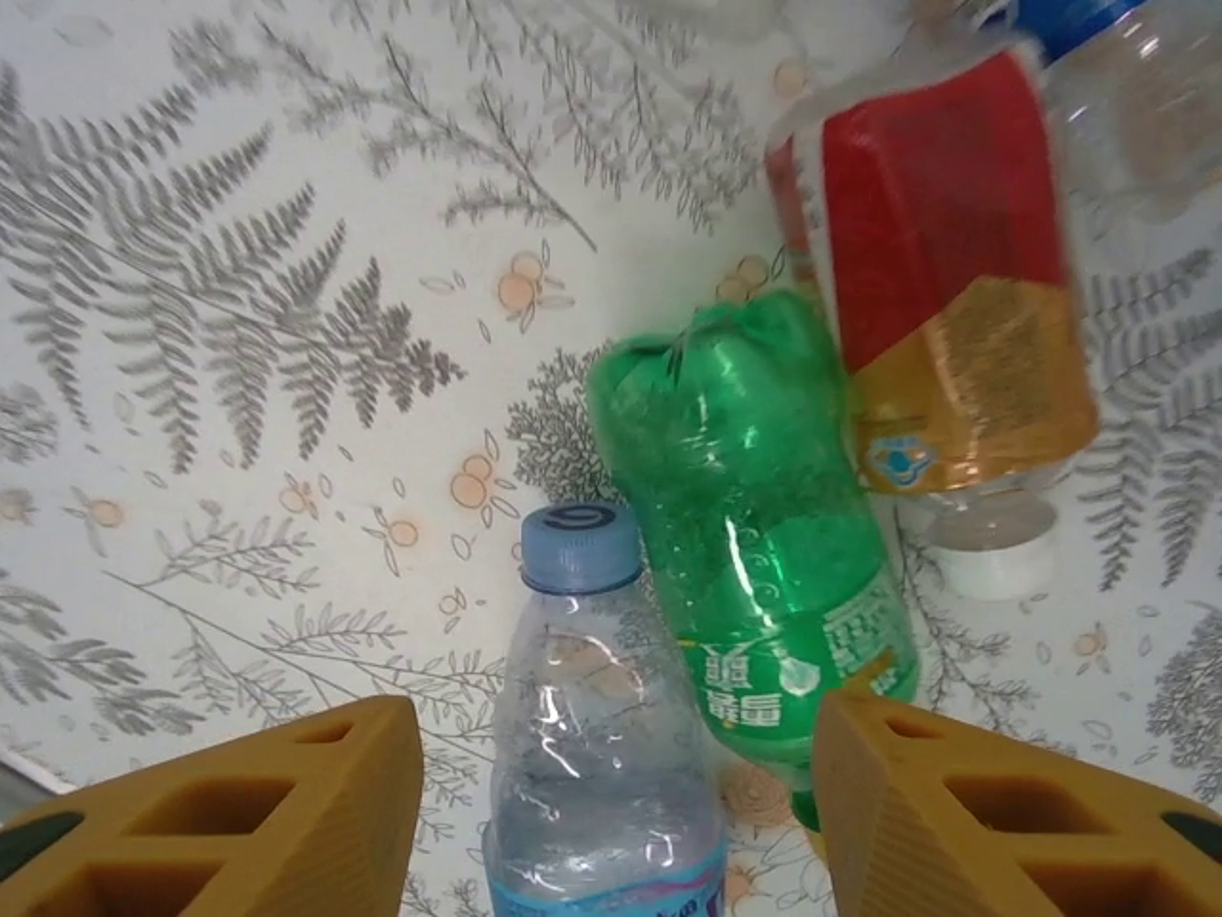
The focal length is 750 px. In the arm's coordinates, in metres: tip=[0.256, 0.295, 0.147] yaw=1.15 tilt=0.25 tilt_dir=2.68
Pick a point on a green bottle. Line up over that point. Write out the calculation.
Green bottle: at (755, 554)
Going straight down, the gripper lands at: (611, 506)
Offset right in the image ≈ 0.033 m
Offset up in the image ≈ -0.005 m
Image right, in the arm's axes = (cos(yaw), sin(yaw)) = (cos(1.15), sin(1.15)) = (0.408, 0.913)
Image up, in the arm's axes = (-sin(yaw), cos(yaw)) = (-0.913, 0.408)
Move = offset right × image right + offset up × image up = 0.033 × (0.408, 0.913) + (-0.005) × (-0.913, 0.408) = (0.018, 0.028) m
Target = tip + move = (0.256, 0.295) + (0.018, 0.028) = (0.274, 0.323) m
Length of the move = √(0.018² + 0.028²) = 0.033 m
Already lined up (within 0.02 m)? 0.033 ≥ 0.02, so no
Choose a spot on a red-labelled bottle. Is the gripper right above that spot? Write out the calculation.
Red-labelled bottle: at (946, 268)
Going straight down, the gripper lands at: (611, 506)
Offset right in the image ≈ 0.071 m
Offset up in the image ≈ 0.058 m
Image right, in the arm's axes = (cos(yaw), sin(yaw)) = (cos(1.15), sin(1.15)) = (0.408, 0.913)
Image up, in the arm's axes = (-sin(yaw), cos(yaw)) = (-0.913, 0.408)
Move = offset right × image right + offset up × image up = 0.071 × (0.408, 0.913) + 0.058 × (-0.913, 0.408) = (-0.024, 0.088) m
Target = tip + move = (0.256, 0.295) + (-0.024, 0.088) = (0.232, 0.383) m
Length of the move = √((-0.024)² + 0.088²) = 0.091 m
Lined up (within 0.02 m)? 0.091 ≥ 0.02, so no
